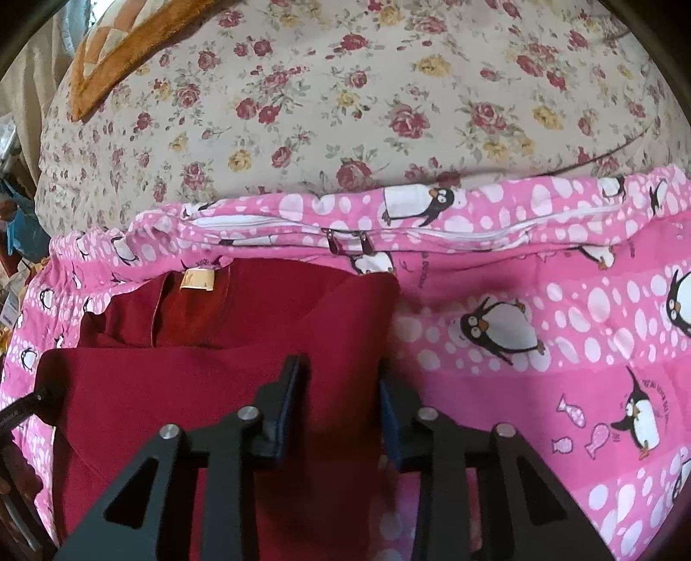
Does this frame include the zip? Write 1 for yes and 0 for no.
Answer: 1
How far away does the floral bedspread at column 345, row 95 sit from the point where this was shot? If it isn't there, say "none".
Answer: 16.3 cm
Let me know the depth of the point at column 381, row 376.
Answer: 10.2 cm
